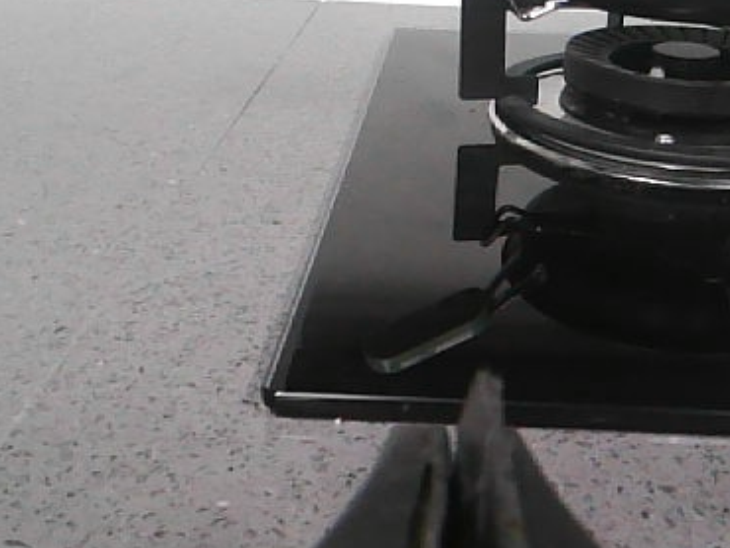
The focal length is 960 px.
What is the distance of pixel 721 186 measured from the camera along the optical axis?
365mm

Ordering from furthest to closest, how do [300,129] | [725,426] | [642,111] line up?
1. [300,129]
2. [642,111]
3. [725,426]

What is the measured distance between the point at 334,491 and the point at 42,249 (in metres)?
0.17

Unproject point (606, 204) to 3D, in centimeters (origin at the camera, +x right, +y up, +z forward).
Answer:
(9.2, 2.7, 36.4)

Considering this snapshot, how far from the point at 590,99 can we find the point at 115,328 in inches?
9.03

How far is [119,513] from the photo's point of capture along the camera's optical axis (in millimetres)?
222

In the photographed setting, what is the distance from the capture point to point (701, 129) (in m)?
0.39

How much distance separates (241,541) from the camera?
21.2 cm

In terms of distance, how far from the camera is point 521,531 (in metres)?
0.09

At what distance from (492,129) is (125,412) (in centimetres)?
24.9

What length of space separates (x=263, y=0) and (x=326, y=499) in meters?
0.55

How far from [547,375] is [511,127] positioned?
18.6 cm

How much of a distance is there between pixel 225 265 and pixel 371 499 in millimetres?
236

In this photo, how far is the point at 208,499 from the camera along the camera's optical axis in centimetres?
22.5

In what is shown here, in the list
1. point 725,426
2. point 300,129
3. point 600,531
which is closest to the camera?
point 600,531

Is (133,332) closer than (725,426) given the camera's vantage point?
No

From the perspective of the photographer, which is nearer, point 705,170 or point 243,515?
point 243,515

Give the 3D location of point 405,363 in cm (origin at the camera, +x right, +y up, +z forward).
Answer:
(1.1, -2.5, 26.9)

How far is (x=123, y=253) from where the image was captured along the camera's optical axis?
0.34 meters

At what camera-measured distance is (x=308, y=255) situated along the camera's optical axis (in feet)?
1.10

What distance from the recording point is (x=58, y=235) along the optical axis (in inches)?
13.87

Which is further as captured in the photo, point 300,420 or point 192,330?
point 192,330

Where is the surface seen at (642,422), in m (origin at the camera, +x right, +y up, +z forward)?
(0.072, -0.039, 0.247)
